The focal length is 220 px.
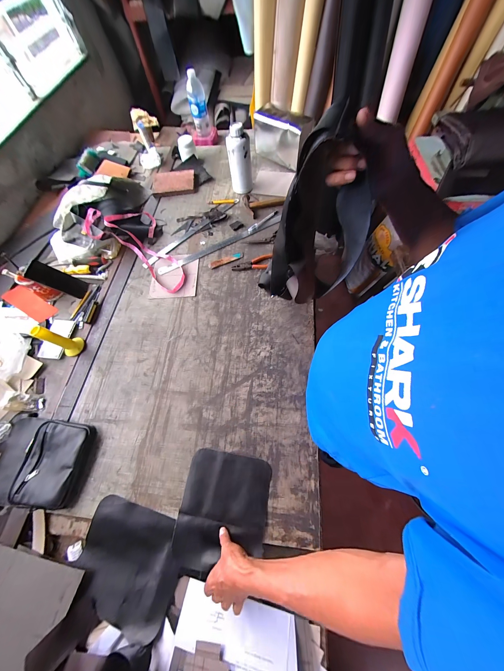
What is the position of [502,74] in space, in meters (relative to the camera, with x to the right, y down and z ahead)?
(0.878, -0.919, 0.783)

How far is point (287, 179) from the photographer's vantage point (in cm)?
102.5

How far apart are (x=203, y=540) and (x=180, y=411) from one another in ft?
0.928

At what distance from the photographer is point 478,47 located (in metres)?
1.154

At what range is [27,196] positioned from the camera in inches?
40.65

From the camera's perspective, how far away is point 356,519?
124.0cm

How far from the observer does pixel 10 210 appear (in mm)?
1003

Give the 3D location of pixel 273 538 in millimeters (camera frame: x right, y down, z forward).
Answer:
(46, 437, 489)

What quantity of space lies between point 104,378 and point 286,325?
57.3cm

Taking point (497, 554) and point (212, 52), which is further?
point (212, 52)

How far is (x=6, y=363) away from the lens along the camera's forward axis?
0.651m

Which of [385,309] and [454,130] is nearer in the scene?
[385,309]

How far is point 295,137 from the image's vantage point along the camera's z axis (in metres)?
0.945

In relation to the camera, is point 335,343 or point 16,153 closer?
point 335,343

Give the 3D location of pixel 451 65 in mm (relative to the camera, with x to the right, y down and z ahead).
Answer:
(1089, -1477, 1213)

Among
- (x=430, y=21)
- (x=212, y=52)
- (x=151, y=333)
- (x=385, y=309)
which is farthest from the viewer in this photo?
(x=212, y=52)

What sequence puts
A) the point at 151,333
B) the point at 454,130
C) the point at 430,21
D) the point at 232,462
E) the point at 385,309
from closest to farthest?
the point at 385,309 → the point at 232,462 → the point at 151,333 → the point at 454,130 → the point at 430,21

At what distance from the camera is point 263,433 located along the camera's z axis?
572 mm

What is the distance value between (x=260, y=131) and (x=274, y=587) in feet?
5.026

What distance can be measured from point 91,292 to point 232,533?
849 mm

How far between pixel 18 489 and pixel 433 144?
6.761ft

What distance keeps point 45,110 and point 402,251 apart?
186.3 cm

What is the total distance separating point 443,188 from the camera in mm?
933
